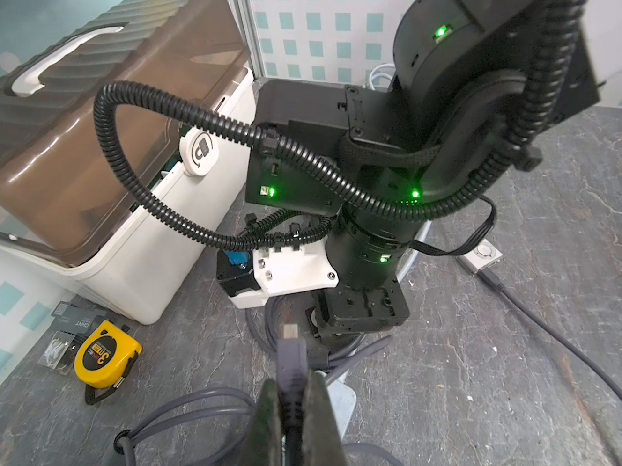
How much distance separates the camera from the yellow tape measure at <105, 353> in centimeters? Roughly 32.2 cm.
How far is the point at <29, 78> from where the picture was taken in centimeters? 27.8 cm from the camera.
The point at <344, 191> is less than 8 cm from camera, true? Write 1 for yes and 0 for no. 0
